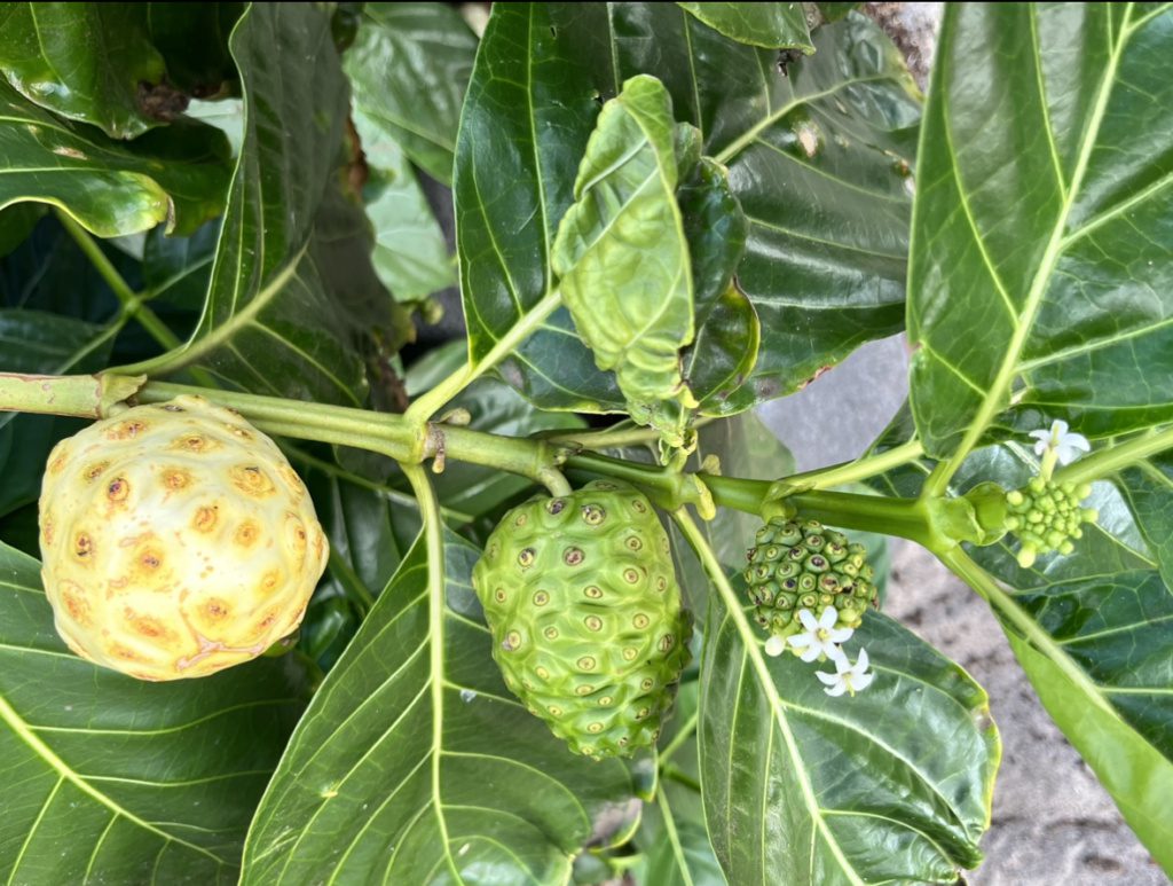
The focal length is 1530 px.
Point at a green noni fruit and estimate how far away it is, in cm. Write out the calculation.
Position in the image: (588, 617)
Endpoints: (563, 496), (619, 754)
Size in the image = √((619 - 563)² + (754 - 496)²) = 264 px
Real size ≈ 6.3 cm
Distance from the camera = focal length · real size / size in the image = 1530 · 6.3 / 264 = 36.5 cm
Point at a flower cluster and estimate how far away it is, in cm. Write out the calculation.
Position in the image: (825, 649)
Endpoints: (797, 618), (867, 685)
Size in the image = √((867 - 797)² + (685 - 618)²) = 97 px
Real size ≈ 2.3 cm
Distance from the camera = focal length · real size / size in the image = 1530 · 2.3 / 97 = 36.3 cm
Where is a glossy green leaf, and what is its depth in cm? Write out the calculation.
Position in the image: (632, 256)
Endpoints: (626, 84), (668, 443)
Size in the image = √((668 - 626)² + (443 - 84)²) = 361 px
Real size ≈ 7.4 cm
Distance from the camera = focal length · real size / size in the image = 1530 · 7.4 / 361 = 31.4 cm
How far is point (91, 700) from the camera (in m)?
0.382
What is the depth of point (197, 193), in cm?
42.0
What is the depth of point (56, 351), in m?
0.460
